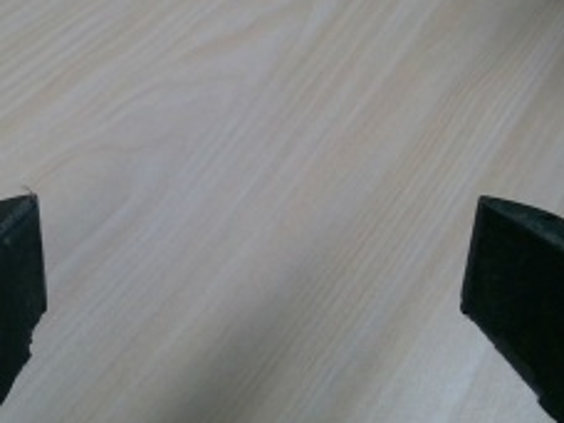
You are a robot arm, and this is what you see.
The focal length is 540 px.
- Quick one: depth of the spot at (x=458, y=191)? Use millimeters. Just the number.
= 209
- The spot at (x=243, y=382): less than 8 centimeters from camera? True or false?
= false
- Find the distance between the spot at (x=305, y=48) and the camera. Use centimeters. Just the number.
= 23.2
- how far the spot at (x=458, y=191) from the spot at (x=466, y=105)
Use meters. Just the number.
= 0.043
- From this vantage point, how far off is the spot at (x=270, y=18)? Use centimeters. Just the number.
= 23.8
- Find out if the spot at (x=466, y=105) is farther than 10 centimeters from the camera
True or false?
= true
